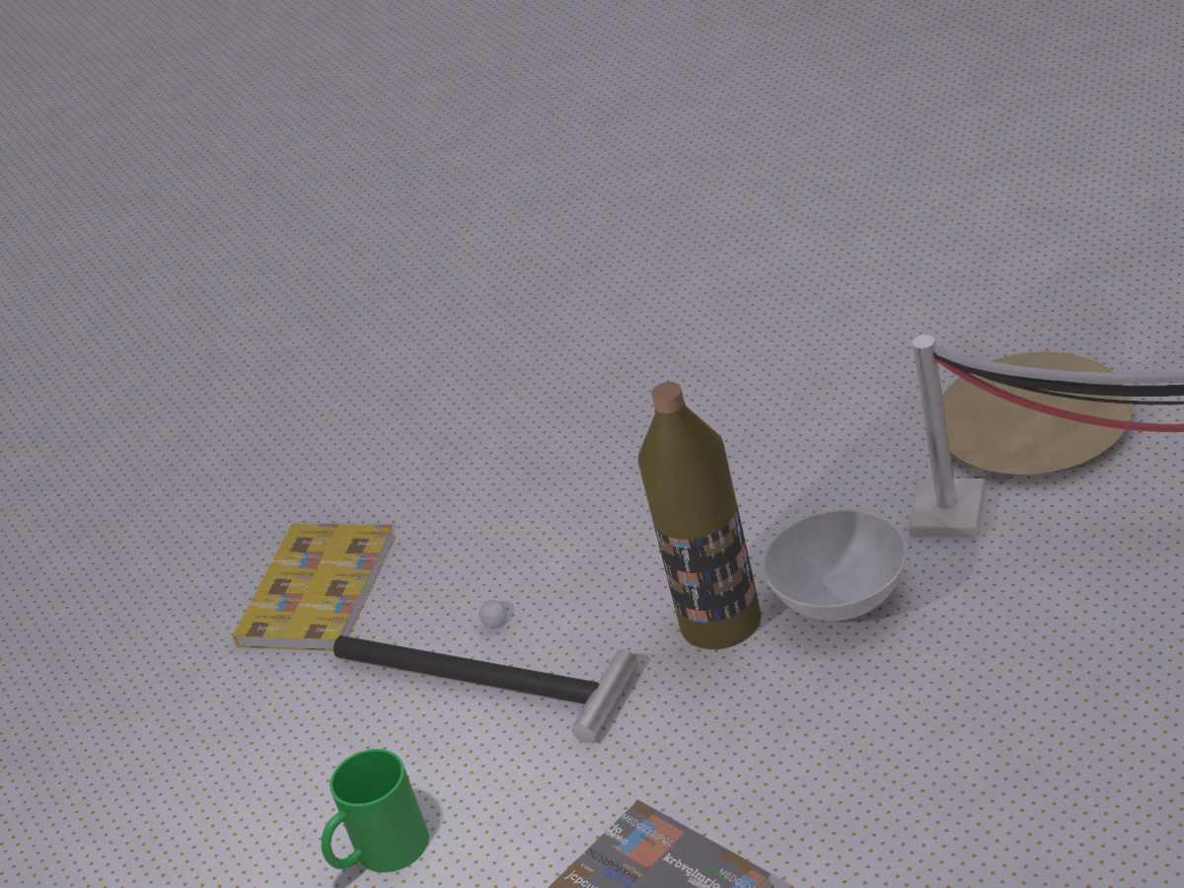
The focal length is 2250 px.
The bowl located at column 835, row 563 is how far from the mug located at column 375, row 813? Use a full sentence.

The bowl located at column 835, row 563 lies at a distance from the mug located at column 375, row 813 of about 0.58m.

Estimate how far the bottle located at column 698, row 525 lies from the plate located at column 1025, row 431 in the physical scene. Use a full sentence.

A straight line from the plate located at column 1025, row 431 to the bottle located at column 698, row 525 would be 0.48m long.

distance camera the bottle located at column 698, row 525
Use a full sentence.

The depth of the bottle located at column 698, row 525 is 2.26m.

Give me the depth of the mug located at column 375, row 813. Use a full sentence.

The mug located at column 375, row 813 is at a depth of 2.16m.

